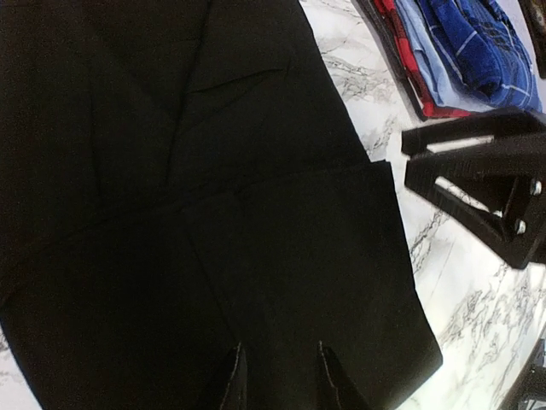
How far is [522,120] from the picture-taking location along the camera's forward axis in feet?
0.38

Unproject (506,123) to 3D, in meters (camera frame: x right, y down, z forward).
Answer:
(0.128, -0.049, 0.121)

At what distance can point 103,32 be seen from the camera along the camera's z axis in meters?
0.15

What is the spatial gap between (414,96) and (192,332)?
11.72 inches

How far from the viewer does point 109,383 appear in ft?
0.37

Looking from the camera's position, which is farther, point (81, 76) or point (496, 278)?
point (496, 278)

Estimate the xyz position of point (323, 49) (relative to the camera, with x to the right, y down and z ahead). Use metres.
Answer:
(0.043, -0.151, 0.240)

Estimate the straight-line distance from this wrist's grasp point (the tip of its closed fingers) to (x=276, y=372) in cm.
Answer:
6.8

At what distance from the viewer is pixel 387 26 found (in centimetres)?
26.0

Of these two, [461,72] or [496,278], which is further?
[496,278]

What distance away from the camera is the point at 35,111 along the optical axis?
0.403ft

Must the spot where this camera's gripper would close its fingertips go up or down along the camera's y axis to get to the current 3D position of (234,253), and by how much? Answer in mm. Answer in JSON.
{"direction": "up", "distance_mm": 31}

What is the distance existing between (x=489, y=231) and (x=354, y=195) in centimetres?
9.8

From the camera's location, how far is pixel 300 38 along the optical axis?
204 mm

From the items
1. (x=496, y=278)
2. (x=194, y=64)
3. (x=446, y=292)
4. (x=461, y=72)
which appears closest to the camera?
(x=194, y=64)

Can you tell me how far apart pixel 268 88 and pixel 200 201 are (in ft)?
0.30

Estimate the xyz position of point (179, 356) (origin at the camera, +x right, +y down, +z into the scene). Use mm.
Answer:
(-50, 74, 128)

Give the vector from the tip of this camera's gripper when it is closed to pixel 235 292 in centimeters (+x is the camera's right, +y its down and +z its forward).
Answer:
(-2.4, -1.0, 5.3)

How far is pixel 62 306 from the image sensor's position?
117 mm

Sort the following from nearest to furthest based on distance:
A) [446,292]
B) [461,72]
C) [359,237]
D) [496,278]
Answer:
[359,237] → [461,72] → [446,292] → [496,278]

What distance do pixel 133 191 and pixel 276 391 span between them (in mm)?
138

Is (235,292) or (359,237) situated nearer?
(235,292)

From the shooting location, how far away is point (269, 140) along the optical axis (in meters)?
0.18

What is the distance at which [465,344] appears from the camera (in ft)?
0.82

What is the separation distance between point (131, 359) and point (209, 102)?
0.494 feet

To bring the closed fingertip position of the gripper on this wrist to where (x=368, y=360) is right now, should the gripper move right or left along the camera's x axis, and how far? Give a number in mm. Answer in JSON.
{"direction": "right", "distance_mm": 62}

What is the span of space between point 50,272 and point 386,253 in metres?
0.22
